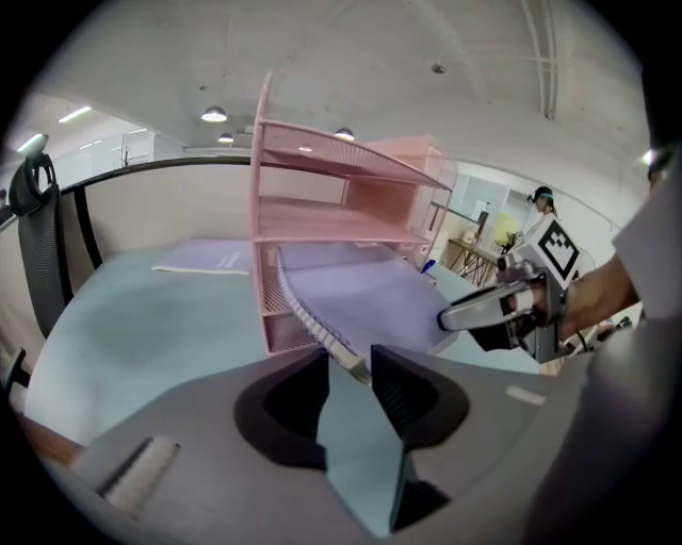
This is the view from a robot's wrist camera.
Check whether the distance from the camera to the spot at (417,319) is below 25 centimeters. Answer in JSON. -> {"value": true}
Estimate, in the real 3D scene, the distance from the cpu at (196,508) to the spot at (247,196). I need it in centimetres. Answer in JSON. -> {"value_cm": null}
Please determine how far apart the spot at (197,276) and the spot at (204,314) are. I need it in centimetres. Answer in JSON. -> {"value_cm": 12.5}
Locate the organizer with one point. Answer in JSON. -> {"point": [319, 180]}
